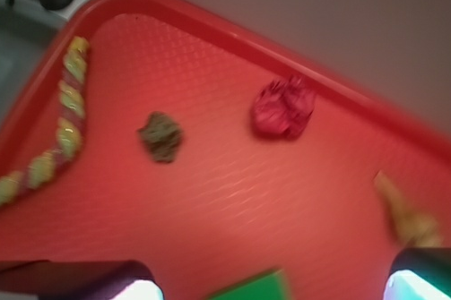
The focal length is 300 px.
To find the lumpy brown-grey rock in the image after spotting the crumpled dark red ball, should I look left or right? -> left
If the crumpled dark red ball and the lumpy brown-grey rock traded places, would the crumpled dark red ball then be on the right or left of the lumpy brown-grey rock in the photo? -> left
